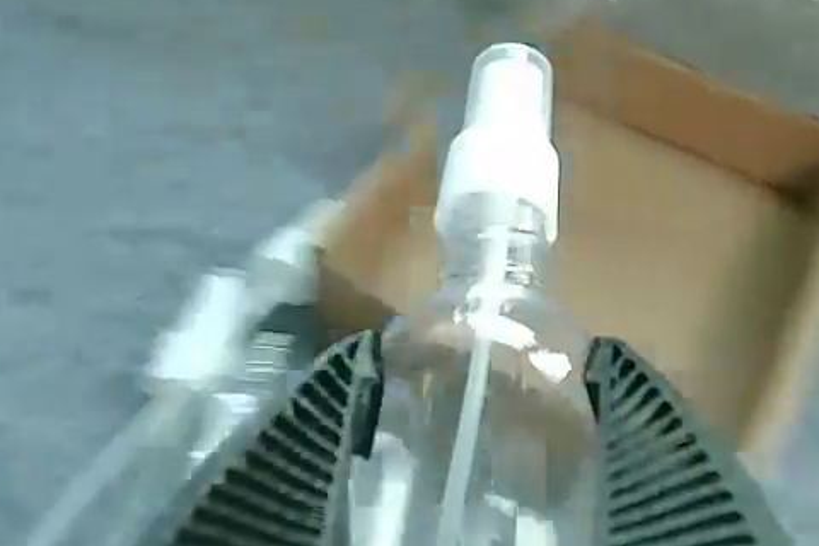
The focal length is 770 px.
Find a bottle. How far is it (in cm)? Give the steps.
Location: (475, 487)
Opposite edges: (384, 330), (579, 330)
Size in pixels = 579 - 384 = 195 px
Real size: about 3.0 cm
Distance = focal length * real size / size in pixels = 770 * 3.0 / 195 = 11.8 cm
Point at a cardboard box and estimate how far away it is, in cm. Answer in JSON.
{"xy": [714, 205], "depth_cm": 31.9}
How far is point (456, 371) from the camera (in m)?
0.113
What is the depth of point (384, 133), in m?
0.332
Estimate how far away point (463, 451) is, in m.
0.113
